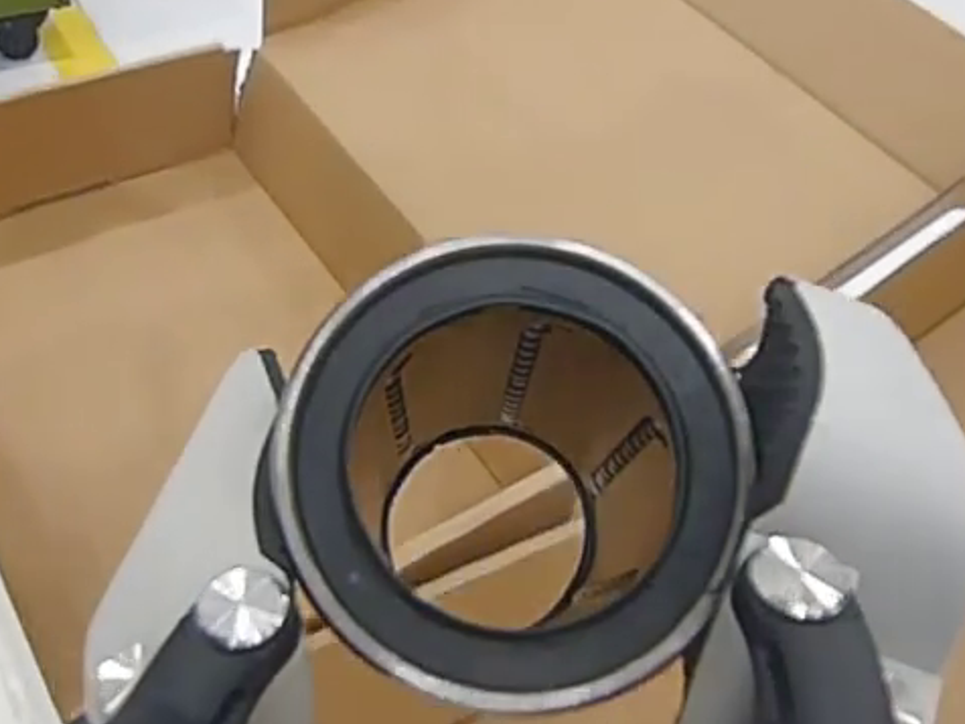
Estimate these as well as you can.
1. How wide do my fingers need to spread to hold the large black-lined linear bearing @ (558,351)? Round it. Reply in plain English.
Width-wise, the large black-lined linear bearing @ (558,351) comes in at 5 cm.
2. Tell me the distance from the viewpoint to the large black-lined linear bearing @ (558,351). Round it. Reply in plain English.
The estimated depth of the large black-lined linear bearing @ (558,351) from the camera is 11 cm.
